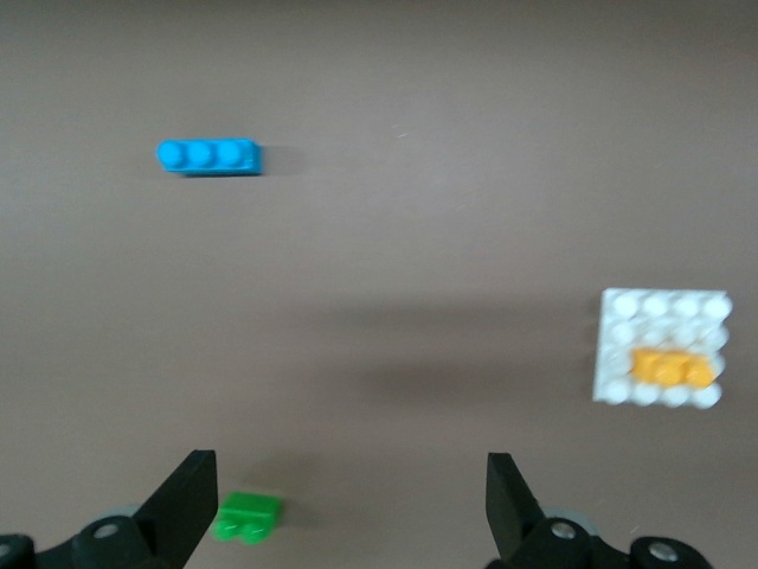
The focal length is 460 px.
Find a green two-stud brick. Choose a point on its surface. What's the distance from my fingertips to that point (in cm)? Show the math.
Where the fingertips would meet: pixel (353, 463), depth ≈ 16.4 cm
Green two-stud brick: pixel (246, 517), depth ≈ 53.4 cm
Forward = object depth − fingertip depth = 53.4 − 16.4 = 37.0 cm
Right of the fingertips ≈ -14.9 cm
Down from the fingertips ≈ 20.4 cm
Distance = √(forward² + right² + down²) = √(37.0² + (-14.9)² + 20.4²) = 44.8 cm
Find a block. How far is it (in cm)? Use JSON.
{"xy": [673, 368], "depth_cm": 47.2}
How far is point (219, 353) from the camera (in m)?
0.552
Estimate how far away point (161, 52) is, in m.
0.509
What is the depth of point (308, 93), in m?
0.503
